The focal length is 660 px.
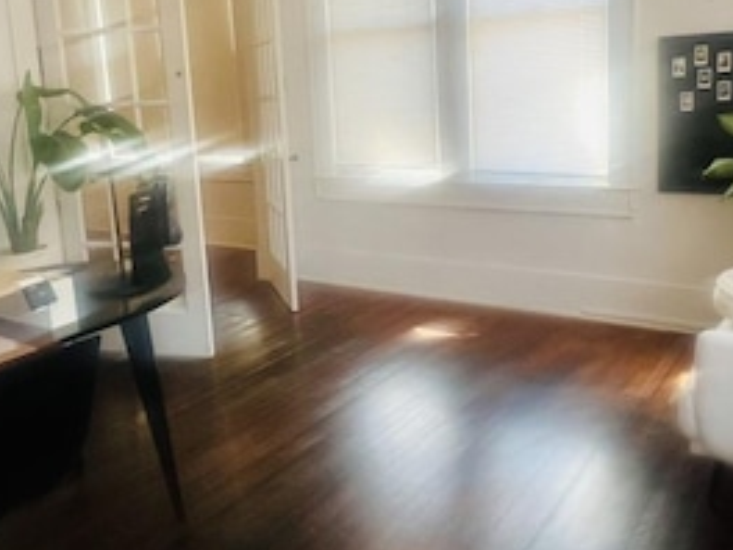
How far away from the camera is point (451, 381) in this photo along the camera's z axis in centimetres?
294

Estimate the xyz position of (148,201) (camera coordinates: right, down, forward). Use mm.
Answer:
(-696, -257, 2179)

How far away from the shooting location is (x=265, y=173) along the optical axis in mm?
4322

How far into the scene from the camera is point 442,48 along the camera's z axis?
3.72 meters

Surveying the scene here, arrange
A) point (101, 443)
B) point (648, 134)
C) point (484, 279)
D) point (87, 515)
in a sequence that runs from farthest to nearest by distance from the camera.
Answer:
point (484, 279), point (648, 134), point (101, 443), point (87, 515)

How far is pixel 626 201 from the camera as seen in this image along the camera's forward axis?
3363mm

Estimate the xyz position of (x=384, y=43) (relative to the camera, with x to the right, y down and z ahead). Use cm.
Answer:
(12, -145, 396)

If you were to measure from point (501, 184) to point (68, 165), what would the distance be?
7.31 feet

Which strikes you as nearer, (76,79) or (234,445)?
(234,445)

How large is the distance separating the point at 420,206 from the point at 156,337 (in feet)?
5.52

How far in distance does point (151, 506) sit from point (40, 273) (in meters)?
0.81

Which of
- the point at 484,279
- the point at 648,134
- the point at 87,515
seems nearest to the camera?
the point at 87,515

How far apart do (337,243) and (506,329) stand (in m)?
1.45

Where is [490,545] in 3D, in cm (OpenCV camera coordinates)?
(35, 73, 191)

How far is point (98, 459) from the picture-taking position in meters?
2.50

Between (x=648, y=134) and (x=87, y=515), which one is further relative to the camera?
(x=648, y=134)

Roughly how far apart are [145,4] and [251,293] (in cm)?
189

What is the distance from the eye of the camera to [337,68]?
4.19 meters

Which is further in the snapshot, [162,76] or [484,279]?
[484,279]

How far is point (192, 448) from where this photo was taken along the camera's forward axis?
2538 millimetres

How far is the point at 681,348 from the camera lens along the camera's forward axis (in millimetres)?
3144

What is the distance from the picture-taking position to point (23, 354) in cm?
156

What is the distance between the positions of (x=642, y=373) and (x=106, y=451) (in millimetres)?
2181
